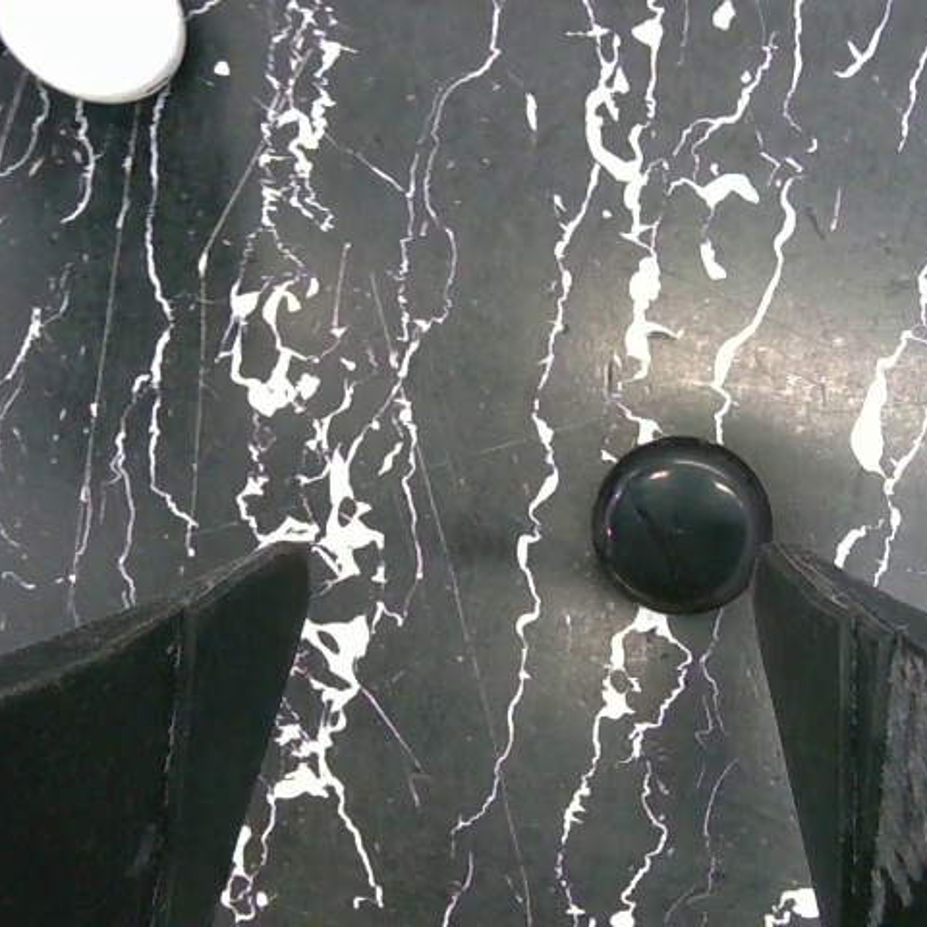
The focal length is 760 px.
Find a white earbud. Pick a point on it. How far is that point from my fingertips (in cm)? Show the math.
Where the fingertips would meet: pixel (529, 556), depth: about 14.9 cm
White earbud: pixel (99, 49), depth: about 22.4 cm
Ahead = object depth - fingertip depth = 22.4 - 14.9 = 7.5 cm
Right of the fingertips: about -13.3 cm
Down from the fingertips: about -14.3 cm
Total distance = sqrt(ahead^2 + right^2 + down^2) = sqrt(7.5^2 + (-13.3)^2 + (-14.3)^2) = 20.9 cm
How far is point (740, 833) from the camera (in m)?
0.225
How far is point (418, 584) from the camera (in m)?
0.237
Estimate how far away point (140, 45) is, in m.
0.225
